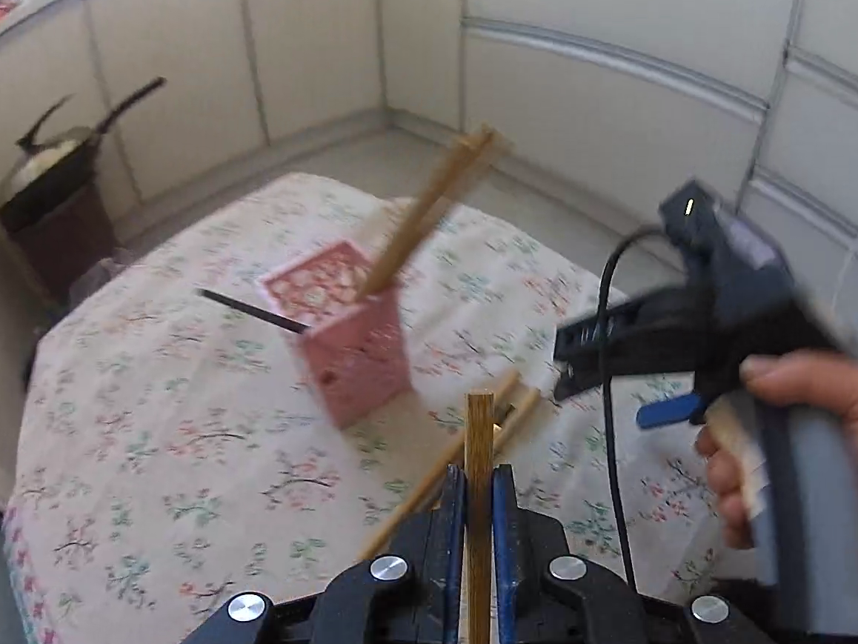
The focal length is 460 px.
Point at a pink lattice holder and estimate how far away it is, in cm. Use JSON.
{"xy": [352, 343], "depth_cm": 27.6}
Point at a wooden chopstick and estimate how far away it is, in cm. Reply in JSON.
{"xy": [459, 169], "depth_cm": 20.1}
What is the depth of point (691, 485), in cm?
29.6
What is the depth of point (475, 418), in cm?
12.0
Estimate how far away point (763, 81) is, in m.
0.498
